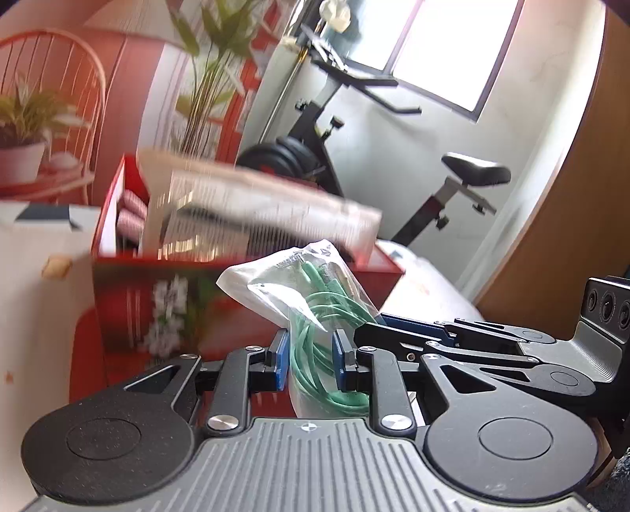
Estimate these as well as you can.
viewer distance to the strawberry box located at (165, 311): 209 mm
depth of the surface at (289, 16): 694 mm
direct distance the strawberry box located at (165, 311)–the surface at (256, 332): 91 mm
